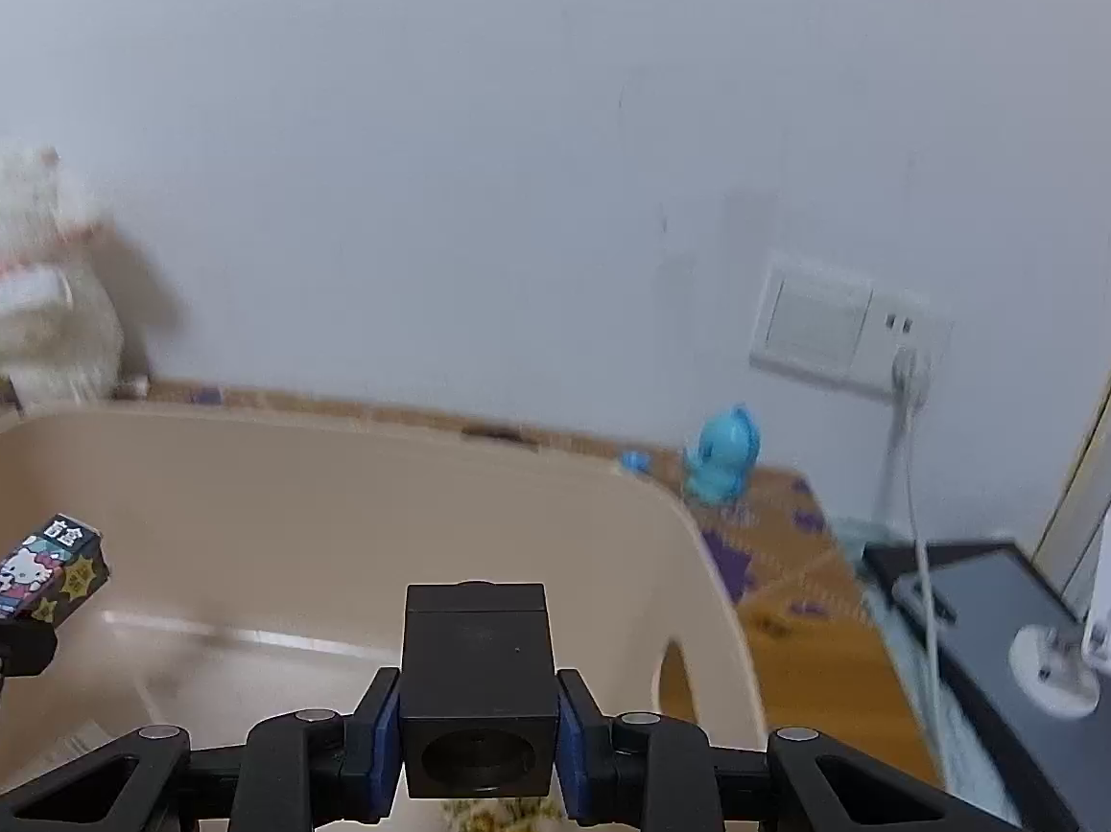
Query: Getting the beige bin seen at (263, 543) to the black cube seen at (476, 673) means moving it which way on screen, right or left?
Result: right
Query: Thinking about the beige bin seen at (263, 543), would the black cube seen at (476, 673) need to go farther away from the camera or closer to the camera to end up in the same spot?
Result: farther
Query: On the screen, which way vertically is the beige bin seen at (263, 543) from the black cube seen at (476, 673)? Up or down?
Result: up
Query: With an aperture of 5 centimetres, is the gripper wide enough for the black cube seen at (476, 673)?
Result: yes
